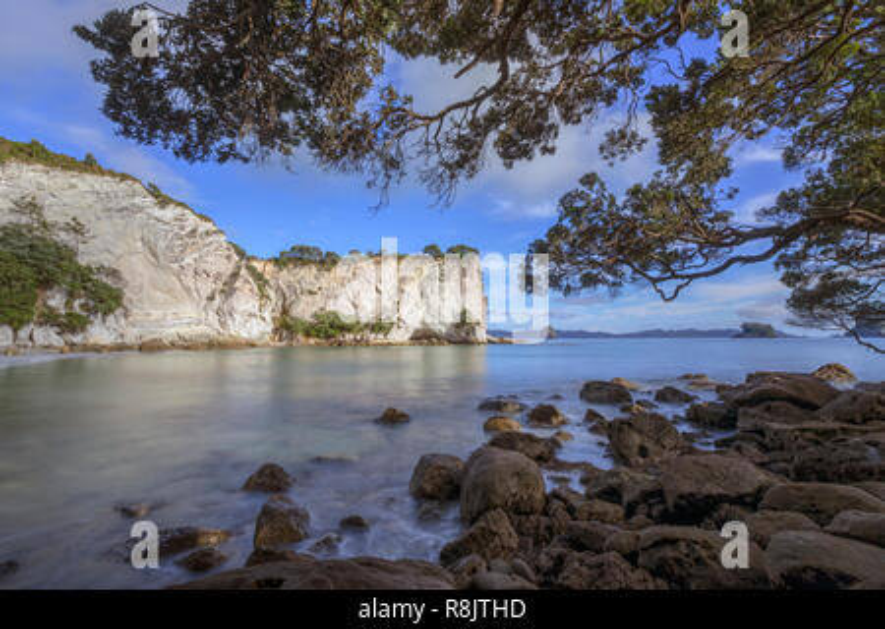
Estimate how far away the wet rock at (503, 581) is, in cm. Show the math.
Edge pixels: (470, 585), (535, 585)
True size ~ 31.3 cm
Apparent size = 535 - 470 = 65 px
Focal length ~ 350 px
Depth = focal length * true size / apparent size = 350 * 31.3 / 65 = 168.5 cm
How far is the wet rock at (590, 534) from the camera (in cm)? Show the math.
Edge pixels: (564, 528), (615, 533)
True size ~ 35.3 cm
Apparent size = sqrt((615 - 564)**2 + (533 - 528)**2) = 51 px
Depth = focal length * true size / apparent size = 350 * 35.3 / 51 = 242.3 cm
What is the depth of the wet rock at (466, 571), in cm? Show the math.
Edge pixels: (482, 557), (456, 585)
True size ~ 22.4 cm
Apparent size = sqrt((482 - 456)**2 + (585 - 557)**2) = 38 px
Depth = focal length * true size / apparent size = 350 * 22.4 / 38 = 206.3 cm
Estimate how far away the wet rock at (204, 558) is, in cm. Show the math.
Edge pixels: (179, 566), (224, 554)
True size ~ 33.3 cm
Apparent size = sqrt((224 - 179)**2 + (566 - 554)**2) = 47 px
Depth = focal length * true size / apparent size = 350 * 33.3 / 47 = 248.0 cm
